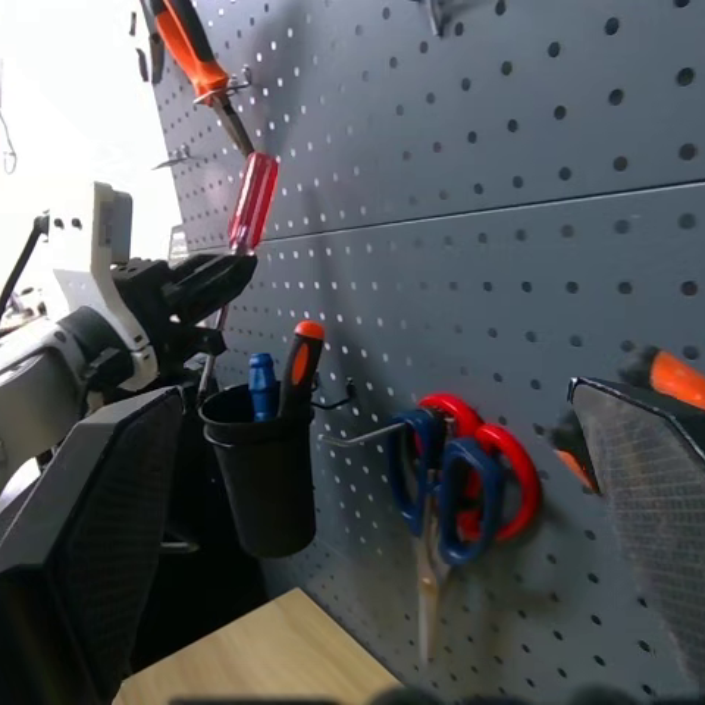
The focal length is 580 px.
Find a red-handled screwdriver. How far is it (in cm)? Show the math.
Location: (310, 334)
Endpoints: (291, 414), (311, 320)
Size in pixels = √((311 − 291)² + (414 − 320)²) = 96 px
True size ≈ 6.7 cm
Depth = focal length × true size / size in pixels = 580 × 6.7 / 96 = 40.5 cm
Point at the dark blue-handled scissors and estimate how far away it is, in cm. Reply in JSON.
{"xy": [431, 463], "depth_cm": 33.2}
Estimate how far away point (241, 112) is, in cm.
46.0
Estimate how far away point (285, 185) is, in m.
0.433
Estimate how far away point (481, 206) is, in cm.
27.9
